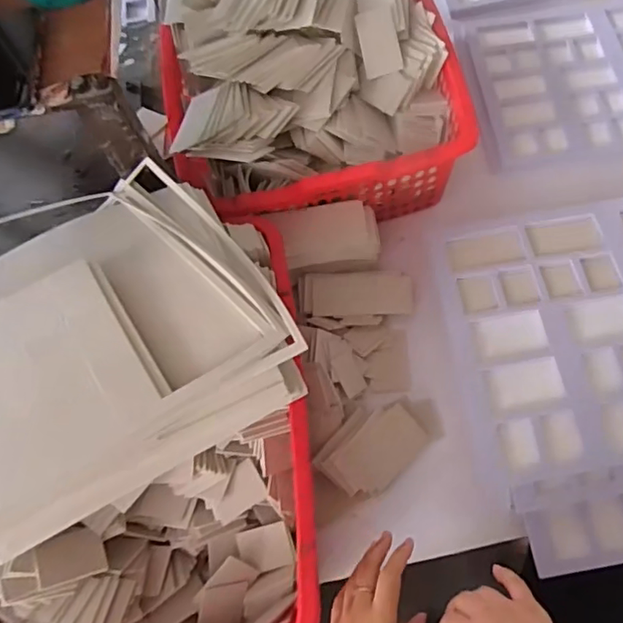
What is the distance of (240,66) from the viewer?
29.21 inches

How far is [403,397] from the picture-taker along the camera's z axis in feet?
2.294

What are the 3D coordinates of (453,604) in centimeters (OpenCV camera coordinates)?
(12.7, 25.7, 47.9)

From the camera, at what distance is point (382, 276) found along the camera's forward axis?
778 mm

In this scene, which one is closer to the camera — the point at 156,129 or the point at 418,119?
the point at 418,119

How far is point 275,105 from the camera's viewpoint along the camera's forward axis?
71.5cm

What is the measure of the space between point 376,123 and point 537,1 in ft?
1.714

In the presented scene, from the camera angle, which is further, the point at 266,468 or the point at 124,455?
the point at 266,468

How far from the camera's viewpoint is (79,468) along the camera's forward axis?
0.492 metres

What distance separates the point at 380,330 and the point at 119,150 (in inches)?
14.97

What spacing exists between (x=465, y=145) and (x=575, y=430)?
0.380 meters

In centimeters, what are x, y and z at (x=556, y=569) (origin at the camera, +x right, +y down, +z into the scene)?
(26.4, 27.6, 56.6)

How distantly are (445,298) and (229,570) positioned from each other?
39.4 cm

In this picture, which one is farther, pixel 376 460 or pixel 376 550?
pixel 376 460

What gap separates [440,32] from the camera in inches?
30.17

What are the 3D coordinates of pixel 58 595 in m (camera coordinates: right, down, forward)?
(-0.220, 0.255, 0.550)

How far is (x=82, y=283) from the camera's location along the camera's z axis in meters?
0.545

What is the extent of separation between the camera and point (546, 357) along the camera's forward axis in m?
0.632

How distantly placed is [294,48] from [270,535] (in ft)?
1.961

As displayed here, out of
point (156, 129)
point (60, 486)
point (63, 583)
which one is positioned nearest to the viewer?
point (60, 486)

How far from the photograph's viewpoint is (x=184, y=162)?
76.8 cm

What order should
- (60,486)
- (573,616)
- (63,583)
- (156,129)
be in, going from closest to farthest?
1. (60,486)
2. (63,583)
3. (573,616)
4. (156,129)

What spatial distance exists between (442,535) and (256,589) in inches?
8.17
